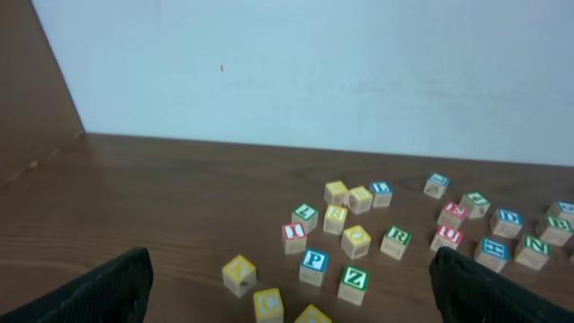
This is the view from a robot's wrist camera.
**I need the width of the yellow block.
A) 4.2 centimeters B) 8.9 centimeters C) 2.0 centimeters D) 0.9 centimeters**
A) 4.2 centimeters

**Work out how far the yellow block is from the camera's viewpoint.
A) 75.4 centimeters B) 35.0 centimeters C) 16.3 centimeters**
B) 35.0 centimeters

